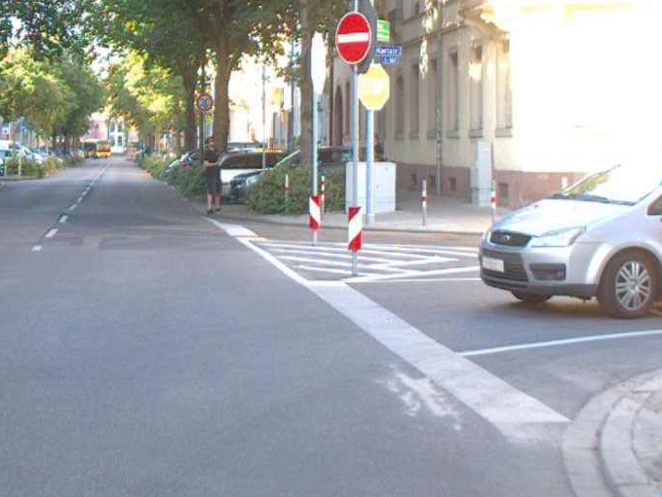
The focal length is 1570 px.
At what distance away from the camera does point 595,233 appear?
14766 millimetres

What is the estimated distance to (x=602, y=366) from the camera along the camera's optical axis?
11209mm

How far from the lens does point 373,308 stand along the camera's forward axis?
14791mm

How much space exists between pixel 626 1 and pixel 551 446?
26.8 metres

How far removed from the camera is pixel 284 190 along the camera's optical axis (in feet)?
119

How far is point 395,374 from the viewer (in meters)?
10.6

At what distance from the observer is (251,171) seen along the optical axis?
3934 cm

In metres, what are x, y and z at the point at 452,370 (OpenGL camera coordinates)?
(0.81, -0.78, -10.87)

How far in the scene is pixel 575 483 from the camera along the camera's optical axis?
24.2ft

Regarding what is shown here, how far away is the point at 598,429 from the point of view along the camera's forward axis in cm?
883

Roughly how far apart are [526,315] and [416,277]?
4064mm

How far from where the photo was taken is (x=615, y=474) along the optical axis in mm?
7658

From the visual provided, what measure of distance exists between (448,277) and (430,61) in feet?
88.1

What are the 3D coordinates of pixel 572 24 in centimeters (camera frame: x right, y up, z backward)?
(511, 454, -3402)

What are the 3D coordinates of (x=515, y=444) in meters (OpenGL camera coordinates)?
(0.93, -0.95, -8.25)
